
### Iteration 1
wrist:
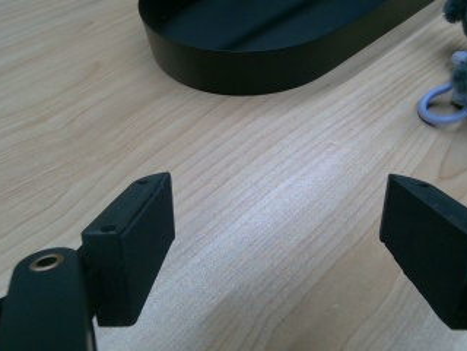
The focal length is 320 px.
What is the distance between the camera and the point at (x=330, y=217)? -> Approximately 14.3 cm.
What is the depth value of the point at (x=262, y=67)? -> It's about 18.3 cm away.

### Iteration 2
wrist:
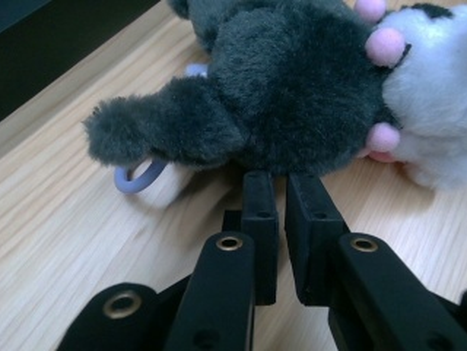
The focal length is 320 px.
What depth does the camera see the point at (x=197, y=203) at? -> That's 11.9 cm.

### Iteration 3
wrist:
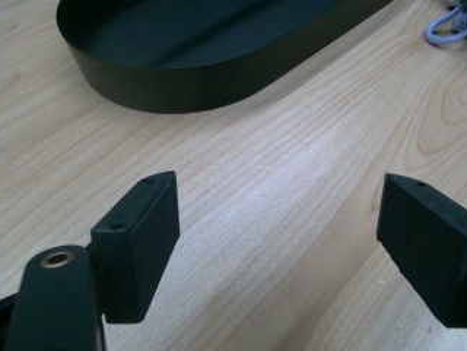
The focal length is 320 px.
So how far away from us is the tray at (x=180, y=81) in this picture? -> Close to 16.7 cm.
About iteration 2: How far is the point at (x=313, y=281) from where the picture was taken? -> Close to 7.4 cm.

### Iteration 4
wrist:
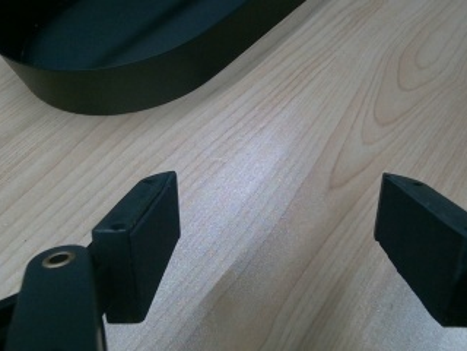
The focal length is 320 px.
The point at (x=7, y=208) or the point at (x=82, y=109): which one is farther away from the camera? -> The point at (x=82, y=109) sits farther back.
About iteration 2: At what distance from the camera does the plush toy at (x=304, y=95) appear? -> 9.9 cm from the camera.
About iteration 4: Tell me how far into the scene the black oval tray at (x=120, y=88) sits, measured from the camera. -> 16.4 cm or so.
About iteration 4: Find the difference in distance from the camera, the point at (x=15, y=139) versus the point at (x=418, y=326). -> 6.9 cm.
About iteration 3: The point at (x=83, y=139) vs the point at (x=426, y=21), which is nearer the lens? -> The point at (x=83, y=139) is nearer.
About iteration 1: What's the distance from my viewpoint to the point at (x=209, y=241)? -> 14.1 cm or so.
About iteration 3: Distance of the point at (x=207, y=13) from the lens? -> 24.1 cm, roughly.
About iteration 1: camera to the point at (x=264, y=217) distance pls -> Maybe 14.6 cm.
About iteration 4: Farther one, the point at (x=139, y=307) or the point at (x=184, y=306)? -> the point at (x=184, y=306)
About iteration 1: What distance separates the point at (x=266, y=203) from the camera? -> 15.1 cm, roughly.
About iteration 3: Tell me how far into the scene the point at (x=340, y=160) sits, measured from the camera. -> The camera is 16.0 cm from the point at (x=340, y=160).
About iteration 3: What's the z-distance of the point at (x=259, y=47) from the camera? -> Close to 17.1 cm.
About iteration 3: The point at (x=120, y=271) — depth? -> 6.9 cm, roughly.
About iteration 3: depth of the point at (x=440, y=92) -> 18.4 cm or so.
